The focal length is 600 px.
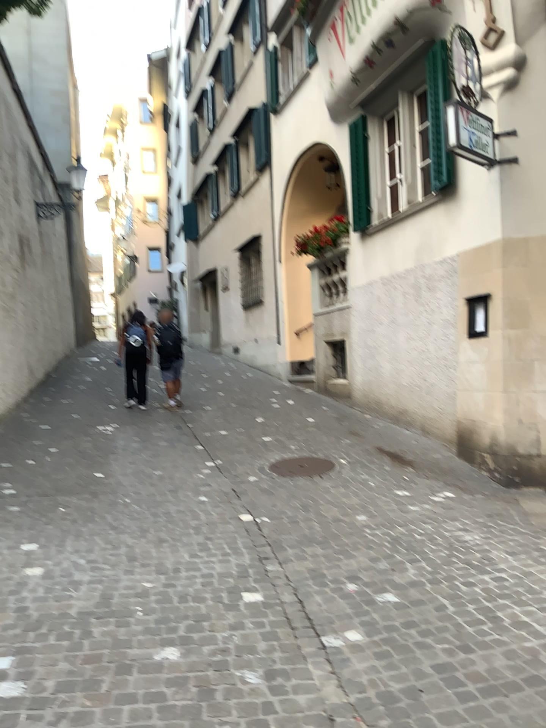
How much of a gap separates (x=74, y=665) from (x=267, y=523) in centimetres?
213

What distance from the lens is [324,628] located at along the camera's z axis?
9.58 ft

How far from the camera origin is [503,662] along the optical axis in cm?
253

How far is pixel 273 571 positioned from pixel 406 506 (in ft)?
5.29

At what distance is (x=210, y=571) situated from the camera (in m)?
3.60

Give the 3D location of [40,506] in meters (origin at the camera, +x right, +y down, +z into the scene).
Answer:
(-1.86, 1.20, 4.84)

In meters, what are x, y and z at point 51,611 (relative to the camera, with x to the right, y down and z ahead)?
(-1.10, 1.28, 3.02)

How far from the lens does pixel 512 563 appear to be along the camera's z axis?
3.61 m

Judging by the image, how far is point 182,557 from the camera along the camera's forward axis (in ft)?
12.5

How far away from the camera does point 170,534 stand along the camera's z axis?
4234 mm

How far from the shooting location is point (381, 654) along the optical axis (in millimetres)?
2660

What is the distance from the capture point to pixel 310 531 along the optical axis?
14.2 feet

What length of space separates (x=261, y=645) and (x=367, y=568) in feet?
3.51

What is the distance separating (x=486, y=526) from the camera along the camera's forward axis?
4.30 metres

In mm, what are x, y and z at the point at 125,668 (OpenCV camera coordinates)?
(-615, 1310, 2533)
